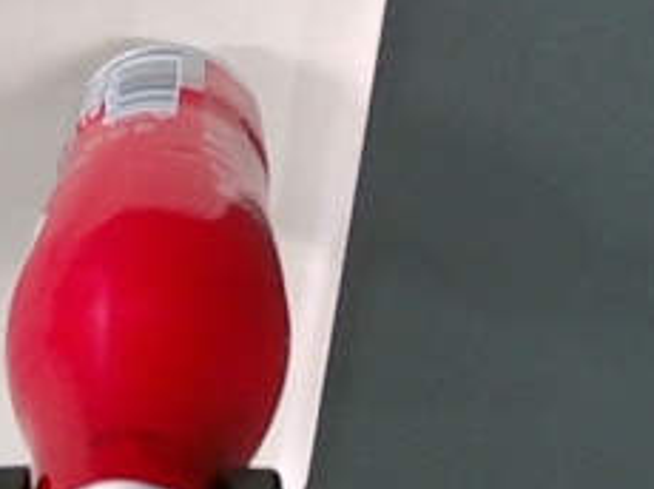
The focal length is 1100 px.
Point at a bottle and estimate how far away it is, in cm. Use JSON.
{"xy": [149, 322], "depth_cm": 17.4}
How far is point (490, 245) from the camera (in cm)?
34.9
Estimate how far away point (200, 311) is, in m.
0.179
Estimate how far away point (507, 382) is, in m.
0.368
